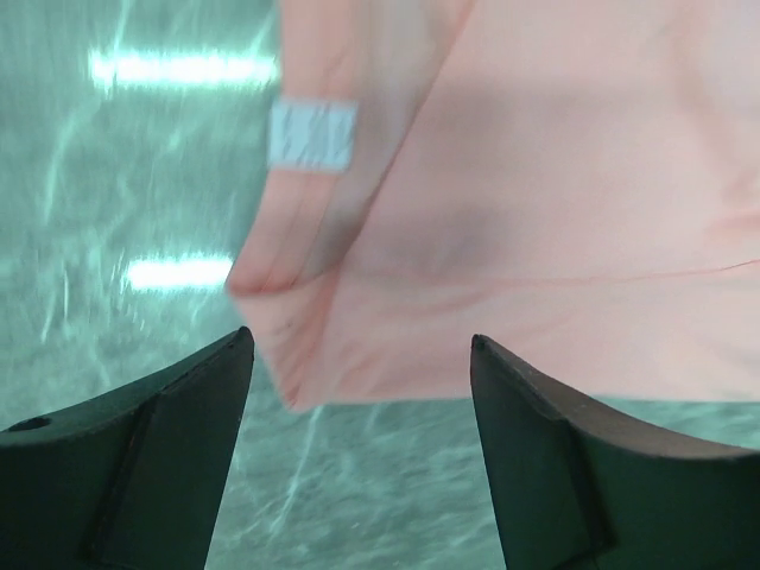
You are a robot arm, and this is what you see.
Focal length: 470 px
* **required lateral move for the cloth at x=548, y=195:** right
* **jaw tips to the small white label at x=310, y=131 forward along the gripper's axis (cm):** 9
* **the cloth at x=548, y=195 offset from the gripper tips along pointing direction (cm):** 9
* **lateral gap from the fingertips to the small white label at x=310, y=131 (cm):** 2 to the left
